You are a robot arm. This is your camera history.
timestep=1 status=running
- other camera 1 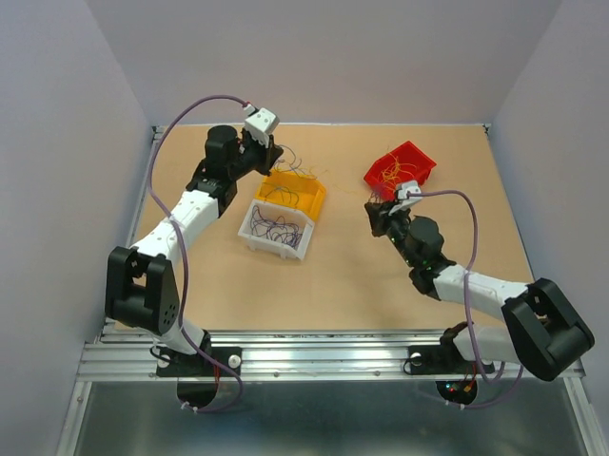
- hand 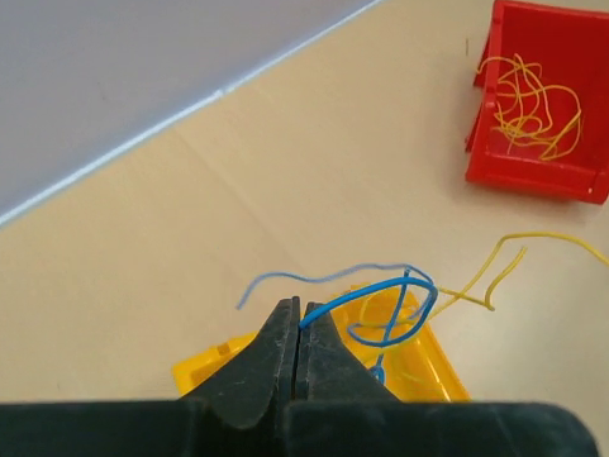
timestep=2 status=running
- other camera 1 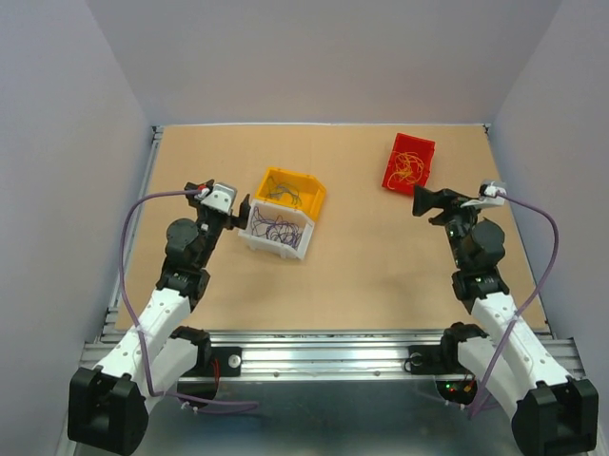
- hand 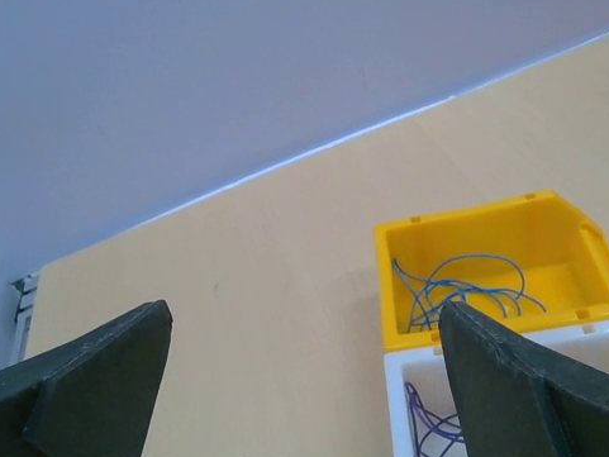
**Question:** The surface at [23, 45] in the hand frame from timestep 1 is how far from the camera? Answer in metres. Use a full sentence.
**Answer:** The distance from the camera to the surface at [23, 45] in the hand frame from timestep 1 is 0.384 m.

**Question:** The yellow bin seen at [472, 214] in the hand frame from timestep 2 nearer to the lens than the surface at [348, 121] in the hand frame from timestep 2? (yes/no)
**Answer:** yes

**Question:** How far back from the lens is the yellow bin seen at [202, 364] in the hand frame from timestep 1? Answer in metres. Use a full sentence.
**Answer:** The camera is separated from the yellow bin seen at [202, 364] in the hand frame from timestep 1 by 0.309 m.

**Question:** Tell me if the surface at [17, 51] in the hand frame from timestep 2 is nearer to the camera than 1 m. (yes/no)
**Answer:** yes

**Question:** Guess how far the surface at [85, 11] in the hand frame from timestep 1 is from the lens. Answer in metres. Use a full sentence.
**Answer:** Seen from the camera, the surface at [85, 11] in the hand frame from timestep 1 lies at a depth of 0.398 m.

